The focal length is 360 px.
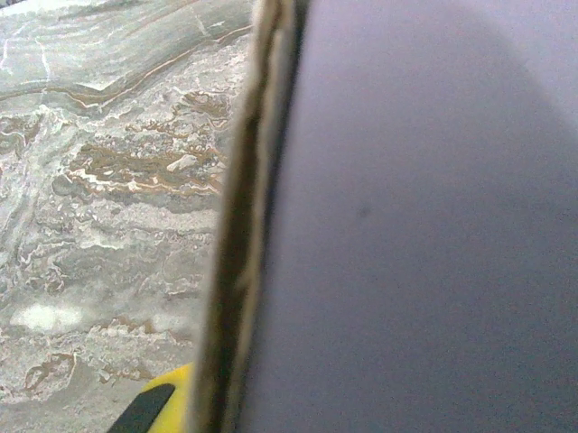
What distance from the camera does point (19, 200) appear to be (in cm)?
19.0

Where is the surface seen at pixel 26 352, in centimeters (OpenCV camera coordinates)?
(-11.8, 6.0, 15.5)

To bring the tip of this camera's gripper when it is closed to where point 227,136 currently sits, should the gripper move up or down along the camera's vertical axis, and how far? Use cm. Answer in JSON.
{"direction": "up", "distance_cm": 8.0}

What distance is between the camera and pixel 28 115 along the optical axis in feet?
0.711

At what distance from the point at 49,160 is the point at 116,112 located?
0.046m

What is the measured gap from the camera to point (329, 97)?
208 mm

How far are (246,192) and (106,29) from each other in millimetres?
174

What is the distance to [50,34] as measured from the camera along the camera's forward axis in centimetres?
24.9

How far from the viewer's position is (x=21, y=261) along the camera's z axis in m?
0.174

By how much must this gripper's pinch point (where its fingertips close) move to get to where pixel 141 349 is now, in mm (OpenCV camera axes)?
(-67, 23, 60)

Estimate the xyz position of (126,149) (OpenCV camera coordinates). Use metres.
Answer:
(-0.095, -0.039, 0.200)

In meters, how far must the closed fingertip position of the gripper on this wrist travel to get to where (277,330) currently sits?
0.062

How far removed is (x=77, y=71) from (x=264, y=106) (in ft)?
0.429

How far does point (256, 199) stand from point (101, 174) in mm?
89

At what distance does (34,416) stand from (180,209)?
0.105 metres

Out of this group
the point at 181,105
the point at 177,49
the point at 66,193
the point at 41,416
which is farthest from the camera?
the point at 177,49

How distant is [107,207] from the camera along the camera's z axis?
0.184 m

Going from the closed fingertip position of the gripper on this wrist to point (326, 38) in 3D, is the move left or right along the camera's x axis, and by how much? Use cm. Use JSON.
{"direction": "right", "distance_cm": 2.0}

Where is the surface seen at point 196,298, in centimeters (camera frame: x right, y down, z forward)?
(-4.4, 3.7, 16.1)

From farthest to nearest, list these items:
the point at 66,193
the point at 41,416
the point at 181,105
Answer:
the point at 181,105, the point at 66,193, the point at 41,416

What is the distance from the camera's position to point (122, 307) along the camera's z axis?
0.529ft

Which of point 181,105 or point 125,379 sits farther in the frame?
point 181,105

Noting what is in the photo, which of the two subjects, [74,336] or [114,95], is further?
[114,95]

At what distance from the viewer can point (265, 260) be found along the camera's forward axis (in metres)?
0.168

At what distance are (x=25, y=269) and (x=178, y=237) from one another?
0.251 feet

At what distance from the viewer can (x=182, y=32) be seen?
241mm

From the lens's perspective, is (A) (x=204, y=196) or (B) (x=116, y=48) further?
(B) (x=116, y=48)
